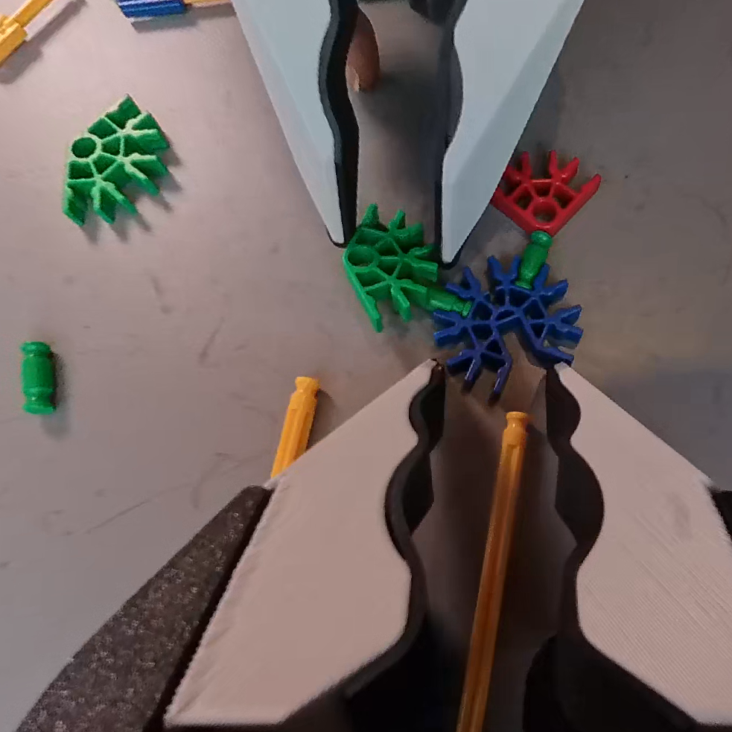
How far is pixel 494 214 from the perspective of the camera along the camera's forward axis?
0.168m

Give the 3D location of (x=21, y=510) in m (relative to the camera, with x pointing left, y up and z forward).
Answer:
(0.078, -0.036, 0.164)

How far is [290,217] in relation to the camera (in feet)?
0.587

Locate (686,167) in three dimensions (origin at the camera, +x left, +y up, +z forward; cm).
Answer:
(-9.3, 5.7, 16.2)

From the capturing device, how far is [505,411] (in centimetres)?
14.9

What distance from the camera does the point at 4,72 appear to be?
20.9cm

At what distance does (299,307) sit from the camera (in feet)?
0.556

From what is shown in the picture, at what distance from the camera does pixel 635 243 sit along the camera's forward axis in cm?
15.7

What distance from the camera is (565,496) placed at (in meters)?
0.103

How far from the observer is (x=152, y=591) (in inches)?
3.27

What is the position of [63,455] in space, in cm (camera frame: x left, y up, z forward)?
(7.0, -2.4, 16.7)

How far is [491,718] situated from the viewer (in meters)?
0.127
